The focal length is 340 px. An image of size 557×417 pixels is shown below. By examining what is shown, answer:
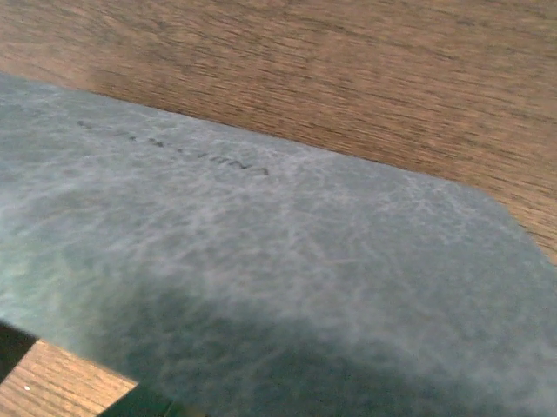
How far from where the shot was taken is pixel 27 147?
0.217 feet

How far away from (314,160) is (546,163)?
6.1 centimetres

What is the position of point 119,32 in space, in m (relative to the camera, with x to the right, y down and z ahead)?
(-0.054, -0.061, 0.116)

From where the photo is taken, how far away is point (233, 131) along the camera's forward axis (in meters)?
0.104

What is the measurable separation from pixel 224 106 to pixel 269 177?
0.052 metres

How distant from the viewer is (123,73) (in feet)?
0.396

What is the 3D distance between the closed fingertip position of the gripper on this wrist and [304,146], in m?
0.053

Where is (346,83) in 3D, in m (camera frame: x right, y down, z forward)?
(0.020, -0.036, 0.098)

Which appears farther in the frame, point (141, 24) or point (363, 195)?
point (141, 24)

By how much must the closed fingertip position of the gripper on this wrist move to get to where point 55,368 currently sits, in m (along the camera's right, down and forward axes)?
(-0.130, 0.059, 0.099)

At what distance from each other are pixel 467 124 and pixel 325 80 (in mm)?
41

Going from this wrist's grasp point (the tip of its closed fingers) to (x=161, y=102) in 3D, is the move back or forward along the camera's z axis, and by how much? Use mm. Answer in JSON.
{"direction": "forward", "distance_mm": 24}

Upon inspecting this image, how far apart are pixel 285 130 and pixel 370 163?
2.9cm

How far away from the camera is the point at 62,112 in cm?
9.2

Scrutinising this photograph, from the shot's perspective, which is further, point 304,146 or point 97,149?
point 304,146

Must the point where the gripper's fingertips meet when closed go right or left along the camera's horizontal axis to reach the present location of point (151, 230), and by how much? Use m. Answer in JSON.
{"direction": "left", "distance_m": 0.019}

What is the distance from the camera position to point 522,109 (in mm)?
86

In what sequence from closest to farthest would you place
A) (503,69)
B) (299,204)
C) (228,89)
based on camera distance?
(299,204)
(503,69)
(228,89)

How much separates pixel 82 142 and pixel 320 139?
2.55 inches

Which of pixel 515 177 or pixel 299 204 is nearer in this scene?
pixel 299 204

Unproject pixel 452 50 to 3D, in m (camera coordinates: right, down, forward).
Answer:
(0.046, -0.041, 0.087)

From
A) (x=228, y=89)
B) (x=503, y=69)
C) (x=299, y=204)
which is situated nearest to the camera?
(x=299, y=204)

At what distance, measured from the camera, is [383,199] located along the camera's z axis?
0.070 meters

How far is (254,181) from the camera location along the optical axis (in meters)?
0.068

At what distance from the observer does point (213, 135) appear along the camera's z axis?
93mm

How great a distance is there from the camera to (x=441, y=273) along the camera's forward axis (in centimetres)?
4.9
